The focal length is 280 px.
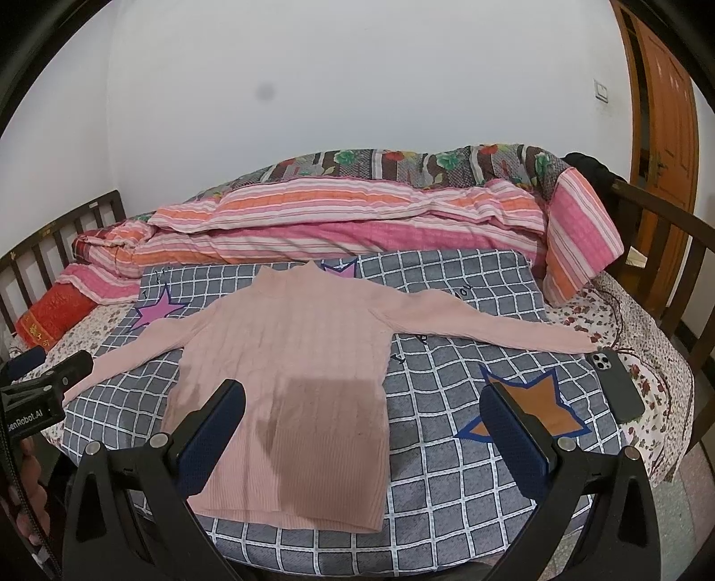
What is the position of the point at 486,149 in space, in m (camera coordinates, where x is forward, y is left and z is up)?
(0.589, -0.323, 0.408)

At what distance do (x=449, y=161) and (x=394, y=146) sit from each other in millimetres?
173

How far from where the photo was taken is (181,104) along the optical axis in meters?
0.663

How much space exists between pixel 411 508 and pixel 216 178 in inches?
41.40

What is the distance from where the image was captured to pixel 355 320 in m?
0.480

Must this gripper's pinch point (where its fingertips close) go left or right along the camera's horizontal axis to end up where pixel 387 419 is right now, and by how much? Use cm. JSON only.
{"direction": "right", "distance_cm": 2.7}

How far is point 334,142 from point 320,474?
31.98 inches

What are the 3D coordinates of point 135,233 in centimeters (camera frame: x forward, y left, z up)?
(67.2, 77.3, 24.0)

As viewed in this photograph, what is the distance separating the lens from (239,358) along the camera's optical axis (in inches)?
16.00

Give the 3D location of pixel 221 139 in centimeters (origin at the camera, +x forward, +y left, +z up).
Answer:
(73.9, 49.1, 57.2)

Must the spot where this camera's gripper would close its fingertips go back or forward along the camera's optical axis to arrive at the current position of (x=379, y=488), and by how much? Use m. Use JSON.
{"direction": "forward", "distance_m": 0.111}

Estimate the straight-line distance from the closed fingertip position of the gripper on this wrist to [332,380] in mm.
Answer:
243

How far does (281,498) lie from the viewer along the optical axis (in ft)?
0.759

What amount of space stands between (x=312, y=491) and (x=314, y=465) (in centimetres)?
3.2

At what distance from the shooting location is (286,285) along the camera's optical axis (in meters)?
0.576

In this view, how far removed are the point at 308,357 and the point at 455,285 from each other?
0.319 meters

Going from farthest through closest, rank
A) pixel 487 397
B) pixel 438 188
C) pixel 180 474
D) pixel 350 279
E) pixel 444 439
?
pixel 438 188 > pixel 350 279 > pixel 444 439 > pixel 487 397 > pixel 180 474

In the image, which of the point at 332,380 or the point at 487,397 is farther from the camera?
the point at 332,380

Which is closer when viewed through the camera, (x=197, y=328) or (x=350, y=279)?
(x=197, y=328)

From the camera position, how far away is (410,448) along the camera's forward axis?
0.274m

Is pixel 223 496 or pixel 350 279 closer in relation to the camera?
pixel 223 496

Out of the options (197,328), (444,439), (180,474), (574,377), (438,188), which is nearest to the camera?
(180,474)

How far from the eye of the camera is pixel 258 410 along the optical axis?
1.035ft

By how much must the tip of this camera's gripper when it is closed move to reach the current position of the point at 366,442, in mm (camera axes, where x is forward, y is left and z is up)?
(147, -2, -114)

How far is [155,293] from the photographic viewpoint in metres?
0.591

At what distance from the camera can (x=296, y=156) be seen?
2.453 feet

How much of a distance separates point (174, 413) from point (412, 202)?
61.6 cm
